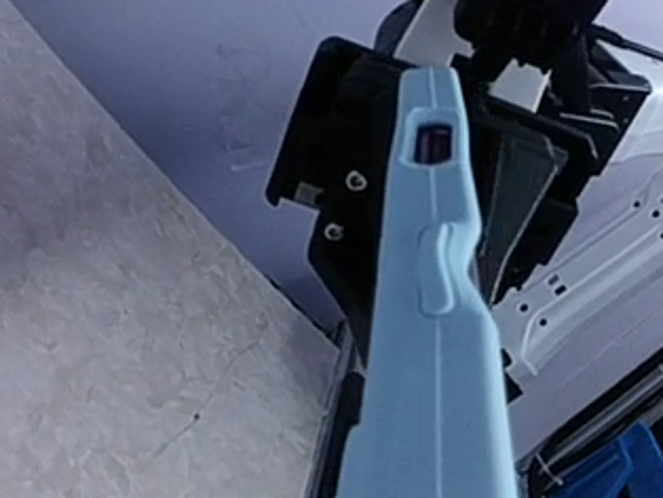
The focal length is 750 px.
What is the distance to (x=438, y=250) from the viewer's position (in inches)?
3.65

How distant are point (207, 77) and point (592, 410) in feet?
1.837

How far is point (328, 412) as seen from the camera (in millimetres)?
622

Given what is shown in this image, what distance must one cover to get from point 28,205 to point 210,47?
302 mm

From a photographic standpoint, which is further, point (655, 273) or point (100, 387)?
point (655, 273)

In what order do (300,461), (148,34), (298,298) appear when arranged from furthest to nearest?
(298,298) → (148,34) → (300,461)

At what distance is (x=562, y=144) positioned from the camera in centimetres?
23.3

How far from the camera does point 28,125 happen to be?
55.2 centimetres

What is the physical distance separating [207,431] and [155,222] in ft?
0.677

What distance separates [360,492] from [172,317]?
0.490 metres

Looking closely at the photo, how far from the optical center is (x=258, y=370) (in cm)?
58.9

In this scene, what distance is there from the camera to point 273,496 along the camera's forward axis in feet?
1.595

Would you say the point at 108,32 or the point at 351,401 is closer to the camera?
the point at 351,401

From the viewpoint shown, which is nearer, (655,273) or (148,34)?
(655,273)

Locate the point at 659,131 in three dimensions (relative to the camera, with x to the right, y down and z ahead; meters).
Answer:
(0.181, -0.062, 0.381)

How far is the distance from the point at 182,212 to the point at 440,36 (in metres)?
0.470

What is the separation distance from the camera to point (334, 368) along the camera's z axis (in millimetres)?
689

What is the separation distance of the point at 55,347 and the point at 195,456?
0.109 metres

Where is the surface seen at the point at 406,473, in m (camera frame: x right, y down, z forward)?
(0.007, 0.021, 0.068)

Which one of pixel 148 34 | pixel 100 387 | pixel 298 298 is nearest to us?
pixel 100 387

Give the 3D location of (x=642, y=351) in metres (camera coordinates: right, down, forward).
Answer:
(0.343, 0.121, 0.778)

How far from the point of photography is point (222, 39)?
0.718 meters

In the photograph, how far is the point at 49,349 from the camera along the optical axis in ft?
1.370
